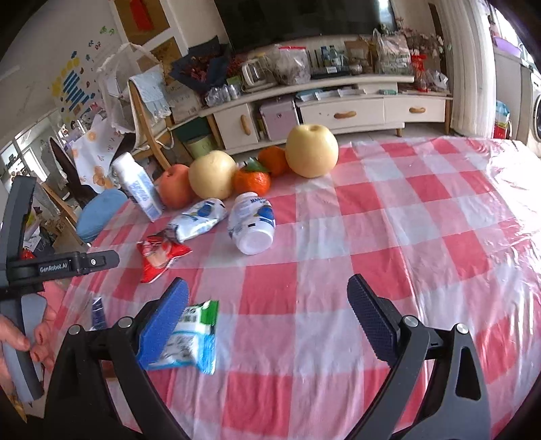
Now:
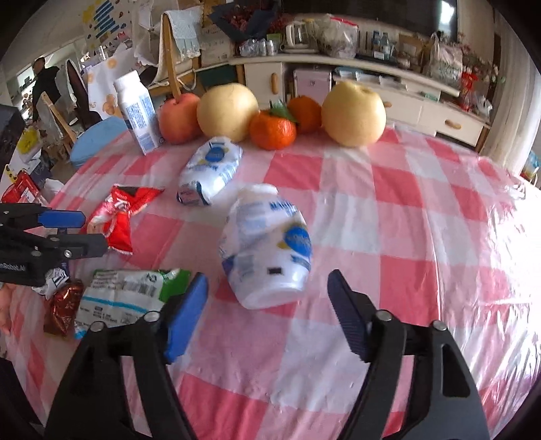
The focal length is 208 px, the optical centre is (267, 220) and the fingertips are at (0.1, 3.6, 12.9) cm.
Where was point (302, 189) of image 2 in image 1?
[283, 223]
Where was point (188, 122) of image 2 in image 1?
[183, 189]
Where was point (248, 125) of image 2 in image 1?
[231, 183]
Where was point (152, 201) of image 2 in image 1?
[173, 258]
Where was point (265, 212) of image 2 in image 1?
[259, 247]
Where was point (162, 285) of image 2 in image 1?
[201, 313]
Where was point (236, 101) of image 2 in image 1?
[218, 166]
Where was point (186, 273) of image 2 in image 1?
[214, 303]
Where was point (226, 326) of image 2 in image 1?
[251, 331]
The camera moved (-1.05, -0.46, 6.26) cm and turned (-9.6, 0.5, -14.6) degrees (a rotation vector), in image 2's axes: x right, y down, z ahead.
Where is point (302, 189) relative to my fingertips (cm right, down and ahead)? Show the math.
Match in image 1: (283, 223)
Lens distortion: small
Without the rotation = (283, 223) rotated by (9.6, -0.5, 14.6) degrees = (285, 192)
Shift in x = 285 - 302 = -17 px
Pixels from centre = 285 - 267 = 18 px
Depth = (focal length · move right - pixels from centre · move ahead) / shift = (208 · (-1.05) - 18 · 6.26) / (-17) = (-218.4 - 112.68) / (-17) = -331.08 / (-17) = 19.5 cm
Right of the camera = (x - centre x) · depth / focal length = (302 - 267) · 19.5 / 208 = 3.3 cm
Down from the camera = (y - centre y) · depth / focal length = (189 - 220) · 19.5 / 208 = -2.9 cm
Offset = (right, down, depth) - fingertips = (3.3, -2.9, 19.5) - (0.1, 3.6, 12.9) = (3.2, -6.5, 6.6) cm
Between the fingers? no
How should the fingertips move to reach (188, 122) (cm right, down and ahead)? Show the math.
Match in image 1: (183, 189)
Lens distortion: too large to triangulate
Depth by eye ≈ 24.6 cm
Right of the camera ≈ -10.8 cm
Down from the camera ≈ -13.4 cm
Offset = (right, down, depth) - fingertips = (-10.8, -13.4, 24.6) - (0.1, 3.6, 12.9) = (-10.9, -17.0, 11.7) cm
Between the fingers? no
